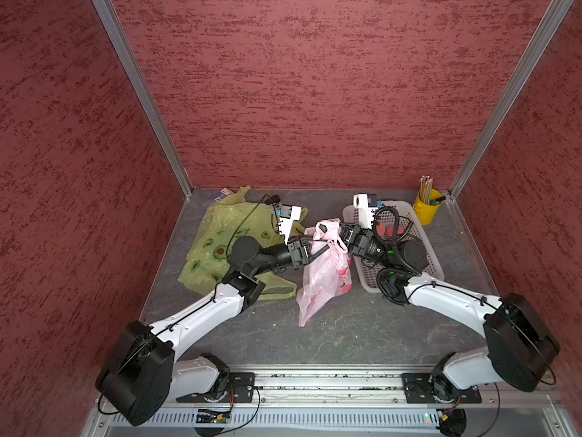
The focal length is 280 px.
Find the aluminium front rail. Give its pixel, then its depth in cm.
(287, 388), 76.9 cm
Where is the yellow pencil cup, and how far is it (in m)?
(427, 214), 1.084 m
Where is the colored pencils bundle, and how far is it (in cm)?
(426, 181), 102.2 cm
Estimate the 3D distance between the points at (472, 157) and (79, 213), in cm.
128.6
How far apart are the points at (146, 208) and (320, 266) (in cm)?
68.2
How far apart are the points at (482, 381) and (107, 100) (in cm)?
113.4
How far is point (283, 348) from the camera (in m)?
0.82
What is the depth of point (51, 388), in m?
0.61
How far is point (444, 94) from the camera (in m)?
0.93
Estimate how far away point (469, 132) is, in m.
1.05
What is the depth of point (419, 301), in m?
0.59
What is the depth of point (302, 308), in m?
0.70
